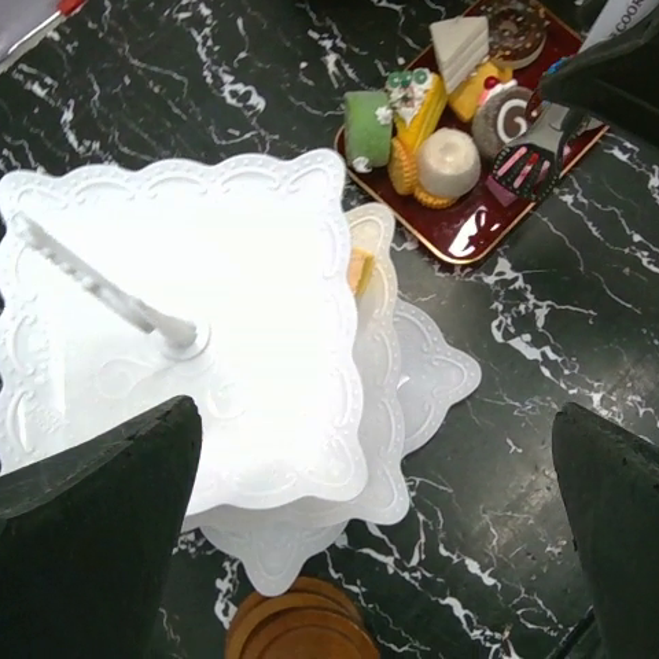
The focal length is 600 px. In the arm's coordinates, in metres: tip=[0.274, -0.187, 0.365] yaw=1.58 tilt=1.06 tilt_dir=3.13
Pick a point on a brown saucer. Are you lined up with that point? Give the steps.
Brown saucer: pixel (315, 632)
Spot straight below the gripper: (368, 428)
Gap right in the image ≈ -0.038 m
Gap up in the image ≈ -0.146 m
Image right, in the arm's axes = (cos(yaw), sin(yaw)) = (cos(1.58), sin(1.58)) = (-0.009, 1.000)
Image up, in the arm's axes = (-sin(yaw), cos(yaw)) = (-1.000, -0.009)
Move = gap right × image right + gap up × image up = -0.038 × (-0.009, 1.000) + (-0.146) × (-1.000, -0.009) = (0.146, -0.037) m
Target = tip + move = (0.274, -0.187) + (0.146, -0.037) = (0.420, -0.224) m
Length of the move = √(0.146² + (-0.037)²) = 0.151 m
Lined up (within 0.02 m)? 0.151 ≥ 0.02, so no
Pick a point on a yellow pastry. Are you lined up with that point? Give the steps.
Yellow pastry: pixel (416, 89)
Spot straight below the gripper: (368, 428)
Gap right in the image ≈ 0.039 m
Gap up in the image ≈ 0.279 m
Image right, in the arm's axes = (cos(yaw), sin(yaw)) = (cos(1.58), sin(1.58)) = (-0.009, 1.000)
Image up, in the arm's axes = (-sin(yaw), cos(yaw)) = (-1.000, -0.009)
Move = gap right × image right + gap up × image up = 0.039 × (-0.009, 1.000) + 0.279 × (-1.000, -0.009) = (-0.279, 0.036) m
Target = tip + move = (0.274, -0.187) + (-0.279, 0.036) = (-0.005, -0.151) m
Length of the move = √((-0.279)² + 0.036²) = 0.281 m
Lined up (within 0.02 m)? 0.281 ≥ 0.02, so no
